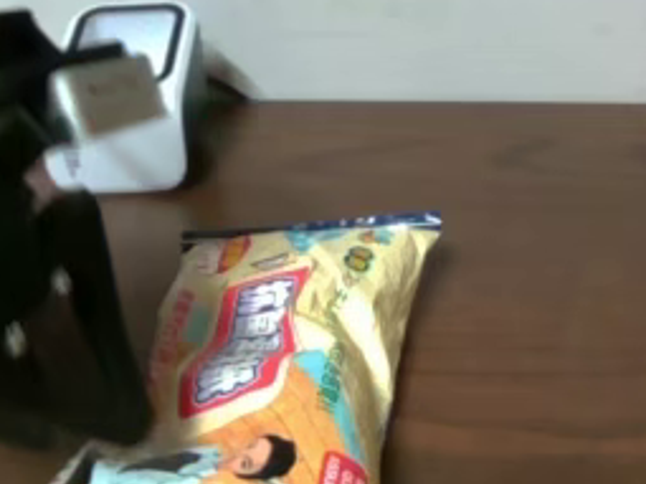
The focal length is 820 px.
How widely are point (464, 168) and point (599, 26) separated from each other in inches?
5.65

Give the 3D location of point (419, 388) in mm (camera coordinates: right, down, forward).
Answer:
(41, 62, 346)

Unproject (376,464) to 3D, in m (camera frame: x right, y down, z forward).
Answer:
(0.019, 0.077, 0.286)

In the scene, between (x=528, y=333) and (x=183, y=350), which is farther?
(x=528, y=333)

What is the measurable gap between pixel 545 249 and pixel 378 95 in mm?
223

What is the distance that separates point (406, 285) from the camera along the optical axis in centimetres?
34.4

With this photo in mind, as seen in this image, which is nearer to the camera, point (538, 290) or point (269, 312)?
point (269, 312)

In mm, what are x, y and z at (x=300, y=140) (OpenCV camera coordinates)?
(-14, -69, 562)

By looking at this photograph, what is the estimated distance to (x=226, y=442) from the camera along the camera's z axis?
0.909 feet

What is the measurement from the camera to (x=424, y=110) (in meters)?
0.585

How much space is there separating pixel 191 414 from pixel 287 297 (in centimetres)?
5.7

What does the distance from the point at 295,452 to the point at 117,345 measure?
69 millimetres

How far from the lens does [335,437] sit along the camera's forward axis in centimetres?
27.7

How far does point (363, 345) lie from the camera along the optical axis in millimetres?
316

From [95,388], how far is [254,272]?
113 mm

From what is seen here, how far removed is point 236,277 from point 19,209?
0.453 feet

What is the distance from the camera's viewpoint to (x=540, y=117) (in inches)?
22.01

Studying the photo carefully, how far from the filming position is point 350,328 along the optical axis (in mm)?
317

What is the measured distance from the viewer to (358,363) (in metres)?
0.309

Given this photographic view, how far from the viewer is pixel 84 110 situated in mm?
253
